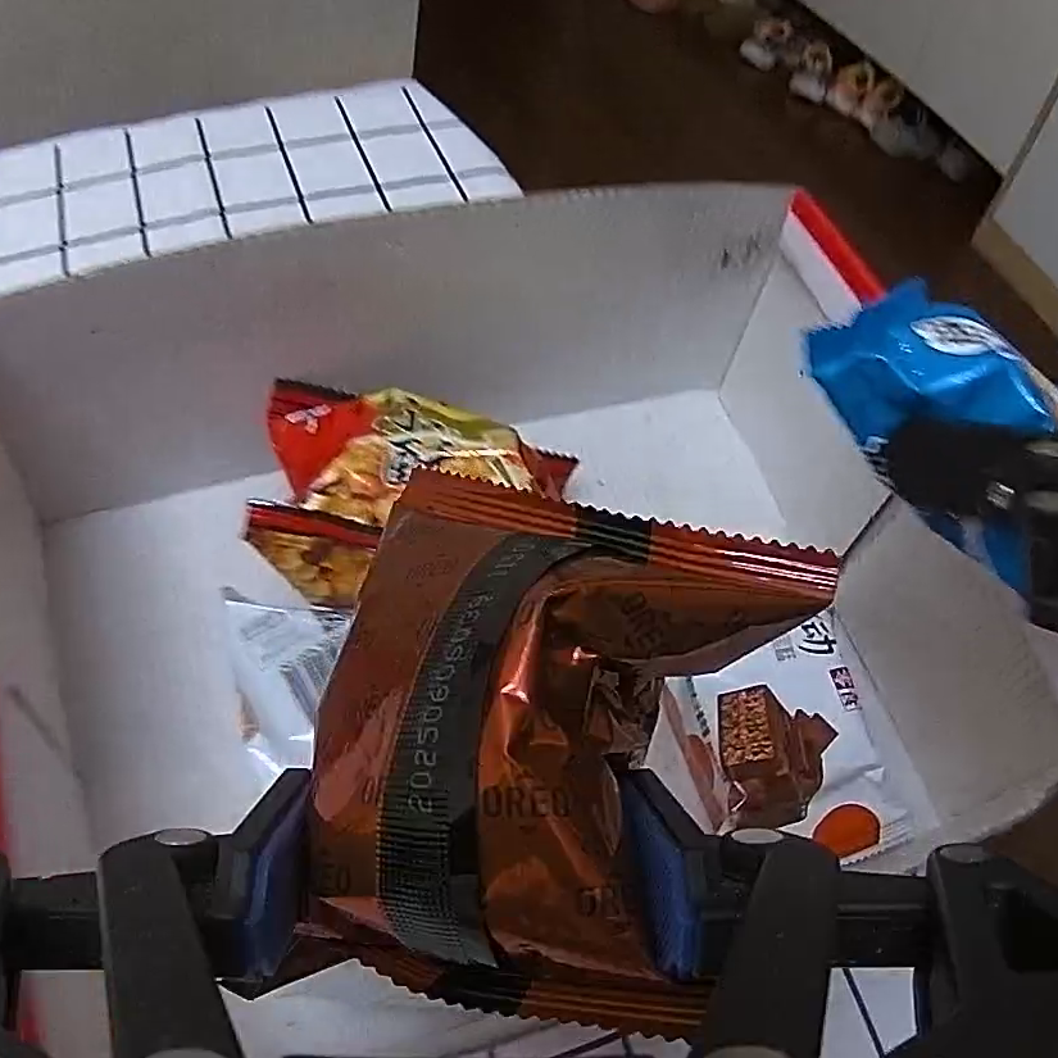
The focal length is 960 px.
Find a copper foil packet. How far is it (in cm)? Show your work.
Pixel: (517, 640)
Opposite edges: (503, 969), (609, 513)
Size in pixels = sqrt((609 - 503)^2 + (969 - 513)^2) = 468 px
Real size ≈ 6.3 cm
Depth = focal length * real size / size in pixels = 960 * 6.3 / 468 = 12.9 cm
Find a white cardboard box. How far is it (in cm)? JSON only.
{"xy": [631, 328], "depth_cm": 34.1}
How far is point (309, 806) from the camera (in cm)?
12.7
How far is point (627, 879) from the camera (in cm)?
11.7
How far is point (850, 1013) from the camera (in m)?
0.262
